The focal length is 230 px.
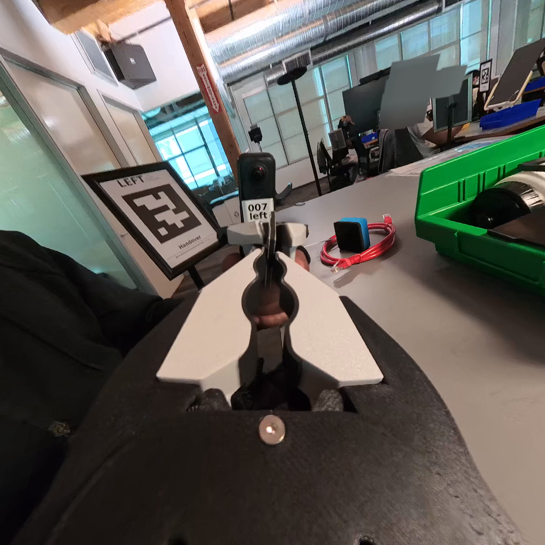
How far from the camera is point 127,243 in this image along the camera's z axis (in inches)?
95.69

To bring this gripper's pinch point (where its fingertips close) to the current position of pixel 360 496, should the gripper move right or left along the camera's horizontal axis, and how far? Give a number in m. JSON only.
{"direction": "right", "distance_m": 0.019}

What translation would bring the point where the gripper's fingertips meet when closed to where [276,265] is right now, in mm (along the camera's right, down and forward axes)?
(5, 11, -28)

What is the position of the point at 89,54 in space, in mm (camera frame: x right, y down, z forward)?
(-2187, -2615, 2738)

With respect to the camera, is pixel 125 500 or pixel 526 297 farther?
pixel 526 297

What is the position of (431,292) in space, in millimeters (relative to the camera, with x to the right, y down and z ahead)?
(163, 20, 235)

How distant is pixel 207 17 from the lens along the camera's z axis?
3706 millimetres

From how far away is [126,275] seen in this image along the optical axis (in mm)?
2396

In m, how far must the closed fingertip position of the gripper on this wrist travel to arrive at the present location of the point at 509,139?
0.316

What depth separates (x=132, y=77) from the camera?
331.7cm

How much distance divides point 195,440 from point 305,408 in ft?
0.482

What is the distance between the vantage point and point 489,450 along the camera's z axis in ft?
0.397

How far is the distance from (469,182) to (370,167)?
364.6 centimetres

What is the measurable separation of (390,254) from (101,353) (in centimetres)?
40.5

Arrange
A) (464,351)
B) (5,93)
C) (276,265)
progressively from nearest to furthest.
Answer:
(276,265) → (464,351) → (5,93)

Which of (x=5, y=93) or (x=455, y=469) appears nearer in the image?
(x=455, y=469)

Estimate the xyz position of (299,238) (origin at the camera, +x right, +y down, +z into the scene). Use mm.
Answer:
(19, -24, 161)

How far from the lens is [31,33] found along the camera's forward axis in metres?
2.007

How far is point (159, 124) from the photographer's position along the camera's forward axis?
182.43 inches

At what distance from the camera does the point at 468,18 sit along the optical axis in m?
4.711

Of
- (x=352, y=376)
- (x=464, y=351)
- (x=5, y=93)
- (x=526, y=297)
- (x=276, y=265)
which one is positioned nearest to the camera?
(x=352, y=376)

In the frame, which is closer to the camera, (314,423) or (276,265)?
(314,423)

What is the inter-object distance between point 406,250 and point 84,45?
425.2cm

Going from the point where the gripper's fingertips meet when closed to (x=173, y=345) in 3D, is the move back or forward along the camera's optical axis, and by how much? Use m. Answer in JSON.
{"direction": "back", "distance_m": 0.080}

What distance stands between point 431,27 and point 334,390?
25.510 feet

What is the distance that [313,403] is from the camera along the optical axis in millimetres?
76

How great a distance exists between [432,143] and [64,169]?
3181mm
